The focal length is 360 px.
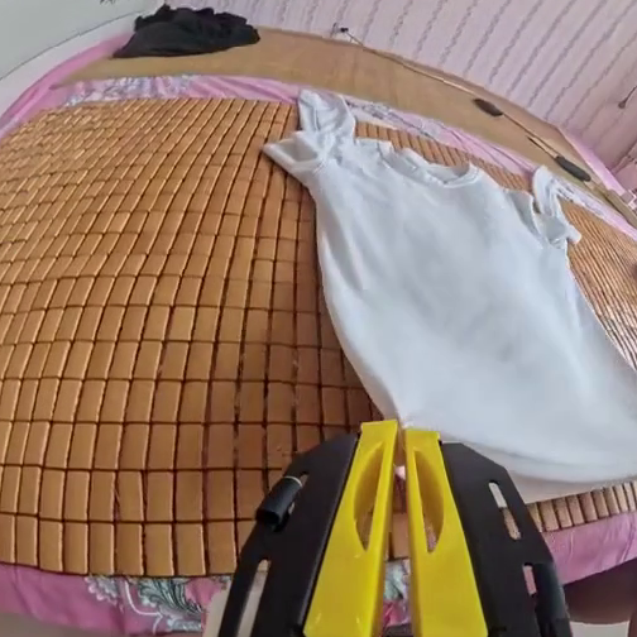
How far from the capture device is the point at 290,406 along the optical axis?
0.338 m

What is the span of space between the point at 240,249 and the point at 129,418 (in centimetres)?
24.5

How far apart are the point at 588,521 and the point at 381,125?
936mm

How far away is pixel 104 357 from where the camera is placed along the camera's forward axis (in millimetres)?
344

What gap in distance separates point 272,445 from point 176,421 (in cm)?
9.4

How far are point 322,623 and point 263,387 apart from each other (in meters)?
0.301

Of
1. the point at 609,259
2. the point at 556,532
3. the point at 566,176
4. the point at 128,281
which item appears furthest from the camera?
the point at 566,176

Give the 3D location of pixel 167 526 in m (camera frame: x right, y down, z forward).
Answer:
(-0.136, 0.159, 0.254)

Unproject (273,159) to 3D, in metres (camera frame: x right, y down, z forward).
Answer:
(-0.088, -0.281, 0.623)

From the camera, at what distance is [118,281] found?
1.328 feet

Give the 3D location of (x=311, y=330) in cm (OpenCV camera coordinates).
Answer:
(-0.8, 1.3, 40.0)

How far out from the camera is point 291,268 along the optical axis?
0.456 meters

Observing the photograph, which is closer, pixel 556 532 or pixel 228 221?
pixel 556 532

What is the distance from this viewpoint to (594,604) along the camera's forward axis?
1.252 feet

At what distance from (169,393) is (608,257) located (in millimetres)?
1054

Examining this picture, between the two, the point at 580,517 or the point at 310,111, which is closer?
the point at 580,517

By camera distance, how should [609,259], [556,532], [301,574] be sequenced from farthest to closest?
[609,259] → [556,532] → [301,574]

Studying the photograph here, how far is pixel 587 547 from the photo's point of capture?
0.285 m

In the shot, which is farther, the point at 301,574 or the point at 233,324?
the point at 233,324

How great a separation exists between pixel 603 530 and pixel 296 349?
45.2 cm

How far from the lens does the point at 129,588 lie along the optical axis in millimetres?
224

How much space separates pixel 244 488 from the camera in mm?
283

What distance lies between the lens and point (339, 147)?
63.4cm
